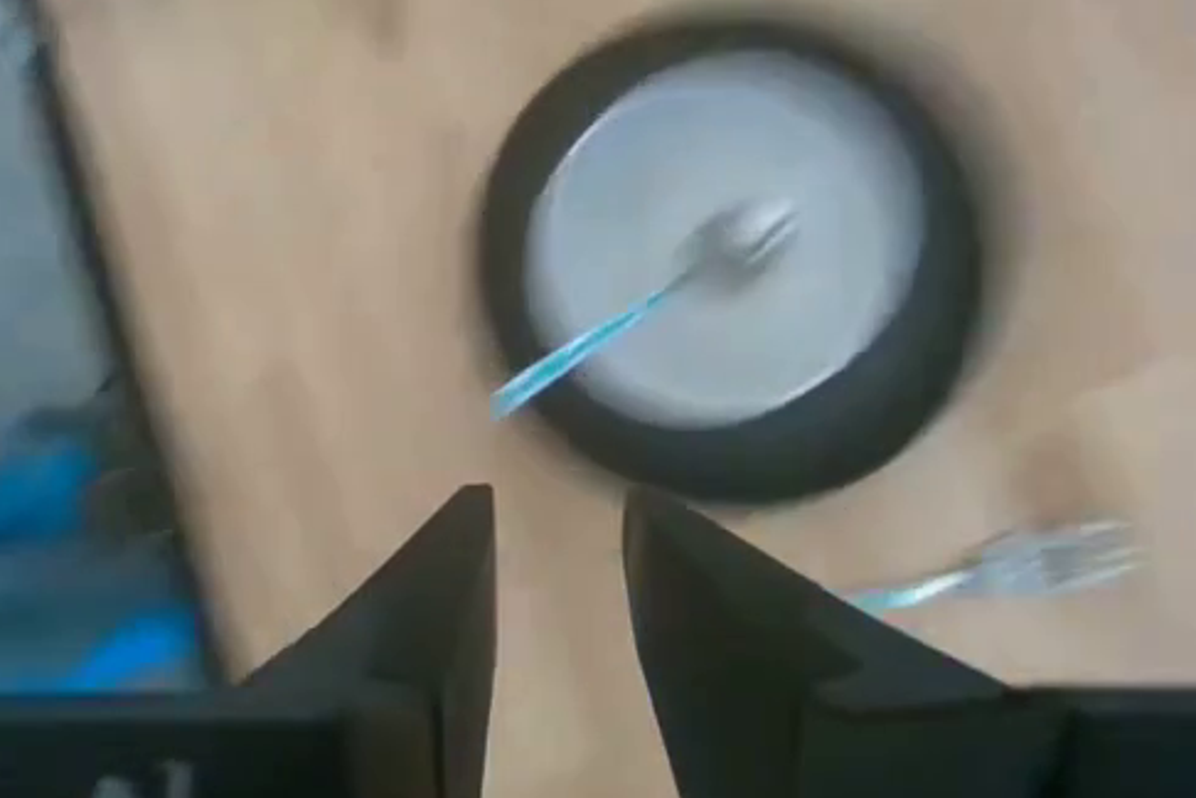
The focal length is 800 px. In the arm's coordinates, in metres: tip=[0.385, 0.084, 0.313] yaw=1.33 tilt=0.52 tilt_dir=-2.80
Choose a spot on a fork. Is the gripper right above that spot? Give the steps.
Fork: at (1027, 562)
Spot straight below the gripper: (697, 480)
Offset right in the image: about 0.149 m
Offset up in the image: about -0.037 m
Image right, in the arm's axes = (cos(yaw), sin(yaw)) = (cos(1.33), sin(1.33)) = (0.238, 0.971)
Image up, in the arm's axes = (-sin(yaw), cos(yaw)) = (-0.971, 0.238)
Move = offset right * image right + offset up * image up = 0.149 * (0.238, 0.971) + (-0.037) * (-0.971, 0.238) = (0.071, 0.136) m
Target = tip + move = (0.385, 0.084) + (0.071, 0.136) = (0.456, 0.220) m
Distance to move = sqrt(0.071^2 + 0.136^2) = 0.153 m
Lined up (within 0.02 m)? 0.153 >= 0.02, so no
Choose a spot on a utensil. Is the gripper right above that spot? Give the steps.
Utensil: at (732, 245)
Spot straight below the gripper: (697, 480)
Offset right in the image: about 0.020 m
Offset up in the image: about 0.120 m
Image right, in the arm's axes = (cos(yaw), sin(yaw)) = (cos(1.33), sin(1.33)) = (0.238, 0.971)
Image up, in the arm's axes = (-sin(yaw), cos(yaw)) = (-0.971, 0.238)
Move = offset right * image right + offset up * image up = 0.020 * (0.238, 0.971) + 0.120 * (-0.971, 0.238) = (-0.112, 0.048) m
Target = tip + move = (0.385, 0.084) + (-0.112, 0.048) = (0.273, 0.132) m
Distance to move = sqrt((-0.112)^2 + 0.048^2) = 0.122 m
Lined up (within 0.02 m)? 0.122 >= 0.02, so no
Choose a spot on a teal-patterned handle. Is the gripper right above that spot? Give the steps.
Teal-patterned handle: at (584, 343)
Spot straight below the gripper: (697, 480)
Offset right in the image: about -0.055 m
Offset up in the image: about 0.071 m
Image right, in the arm's axes = (cos(yaw), sin(yaw)) = (cos(1.33), sin(1.33)) = (0.238, 0.971)
Image up, in the arm's axes = (-sin(yaw), cos(yaw)) = (-0.971, 0.238)
Move = offset right * image right + offset up * image up = -0.055 * (0.238, 0.971) + 0.071 * (-0.971, 0.238) = (-0.082, -0.037) m
Target = tip + move = (0.385, 0.084) + (-0.082, -0.037) = (0.303, 0.047) m
Distance to move = sqrt((-0.082)^2 + (-0.037)^2) = 0.090 m
Lined up (within 0.02 m)? 0.090 >= 0.02, so no
